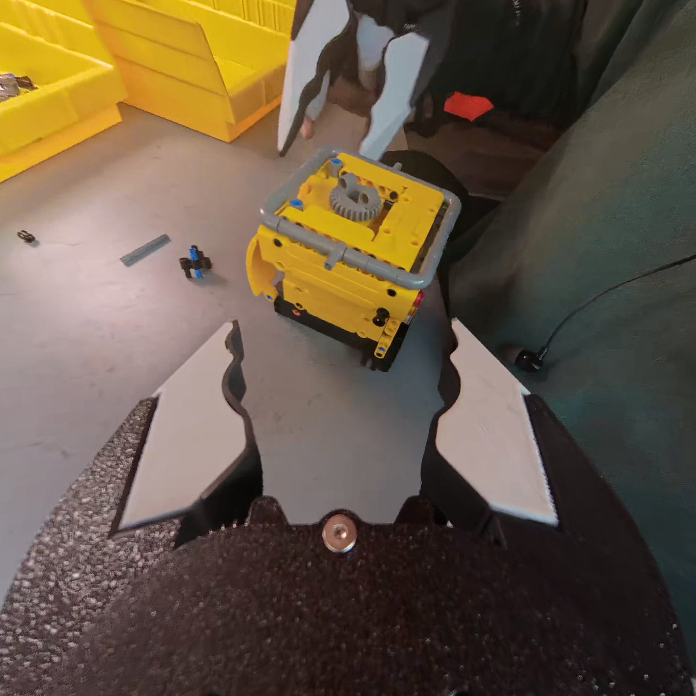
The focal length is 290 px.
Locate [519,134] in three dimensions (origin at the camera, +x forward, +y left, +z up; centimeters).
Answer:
(200.9, -117.8, 147.0)

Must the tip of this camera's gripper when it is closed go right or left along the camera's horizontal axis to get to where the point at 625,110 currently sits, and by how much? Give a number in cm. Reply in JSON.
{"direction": "right", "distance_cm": 15.1}

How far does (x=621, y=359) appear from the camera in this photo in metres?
0.141

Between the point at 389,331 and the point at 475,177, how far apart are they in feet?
6.288

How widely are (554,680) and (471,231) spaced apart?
12.43 inches

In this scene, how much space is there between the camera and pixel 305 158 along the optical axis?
0.355m

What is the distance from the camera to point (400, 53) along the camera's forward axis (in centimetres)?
19.3

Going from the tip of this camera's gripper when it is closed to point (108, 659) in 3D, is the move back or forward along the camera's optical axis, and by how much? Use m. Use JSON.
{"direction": "back", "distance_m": 0.114}

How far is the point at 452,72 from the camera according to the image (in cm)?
30.1

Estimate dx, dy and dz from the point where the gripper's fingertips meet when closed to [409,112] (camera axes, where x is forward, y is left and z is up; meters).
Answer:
(0.049, -0.042, 0.148)

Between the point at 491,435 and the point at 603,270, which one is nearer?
the point at 491,435

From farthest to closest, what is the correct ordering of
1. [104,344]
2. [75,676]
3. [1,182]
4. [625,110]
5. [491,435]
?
[1,182]
[104,344]
[625,110]
[491,435]
[75,676]

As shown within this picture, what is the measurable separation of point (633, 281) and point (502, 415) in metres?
0.121

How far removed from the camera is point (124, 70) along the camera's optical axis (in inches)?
12.57

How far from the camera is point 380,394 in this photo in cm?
22.0

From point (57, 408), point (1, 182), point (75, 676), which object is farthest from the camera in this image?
point (1, 182)

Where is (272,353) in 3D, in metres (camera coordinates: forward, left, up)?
(0.225, 0.058, -0.004)

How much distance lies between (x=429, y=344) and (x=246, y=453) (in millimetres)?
204

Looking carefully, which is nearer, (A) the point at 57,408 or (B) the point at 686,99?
(B) the point at 686,99

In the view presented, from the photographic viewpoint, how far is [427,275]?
0.460ft

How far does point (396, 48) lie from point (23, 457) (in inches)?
13.51

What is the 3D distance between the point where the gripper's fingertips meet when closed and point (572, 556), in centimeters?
12.0

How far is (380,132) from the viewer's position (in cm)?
19.9

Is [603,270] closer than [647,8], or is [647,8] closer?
[603,270]

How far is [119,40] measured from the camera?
0.952 feet

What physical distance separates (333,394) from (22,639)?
0.579ft

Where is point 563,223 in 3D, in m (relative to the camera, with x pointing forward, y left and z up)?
(0.170, -0.125, 0.073)
